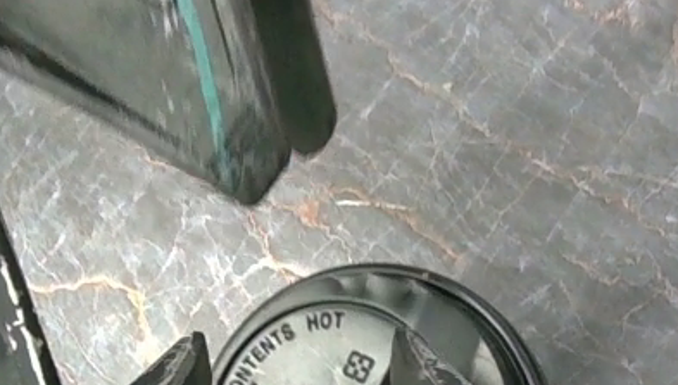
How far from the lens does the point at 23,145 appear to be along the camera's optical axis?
1.285 feet

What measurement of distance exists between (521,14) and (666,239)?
114 millimetres

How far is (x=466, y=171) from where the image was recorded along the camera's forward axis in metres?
0.298

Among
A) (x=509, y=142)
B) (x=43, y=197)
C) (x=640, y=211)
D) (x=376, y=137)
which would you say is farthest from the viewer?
(x=43, y=197)

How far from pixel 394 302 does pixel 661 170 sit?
0.474 ft

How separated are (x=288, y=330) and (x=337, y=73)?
0.593 ft

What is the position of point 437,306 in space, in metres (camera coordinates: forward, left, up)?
(0.174, -0.023, -0.027)

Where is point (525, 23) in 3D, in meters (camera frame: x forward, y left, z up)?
(0.318, -0.076, 0.069)

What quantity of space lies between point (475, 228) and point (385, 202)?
3.9cm

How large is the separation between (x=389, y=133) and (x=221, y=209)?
81 mm

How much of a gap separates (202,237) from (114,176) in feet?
0.212

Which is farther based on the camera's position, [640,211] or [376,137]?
[376,137]

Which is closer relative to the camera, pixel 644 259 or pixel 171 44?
pixel 171 44

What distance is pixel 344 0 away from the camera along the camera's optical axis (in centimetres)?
35.7

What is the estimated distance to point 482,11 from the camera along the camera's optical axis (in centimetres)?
32.8

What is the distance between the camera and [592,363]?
0.252 metres

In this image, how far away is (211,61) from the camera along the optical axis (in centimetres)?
13.0

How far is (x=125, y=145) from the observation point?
1.202 ft

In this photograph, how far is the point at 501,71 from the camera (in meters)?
0.313

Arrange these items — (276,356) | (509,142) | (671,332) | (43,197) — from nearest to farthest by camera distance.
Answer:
(276,356) → (671,332) → (509,142) → (43,197)

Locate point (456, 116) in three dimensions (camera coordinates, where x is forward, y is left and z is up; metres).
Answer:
(0.311, -0.047, 0.030)

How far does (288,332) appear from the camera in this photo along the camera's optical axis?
0.597 feet

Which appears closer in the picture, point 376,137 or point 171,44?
point 171,44
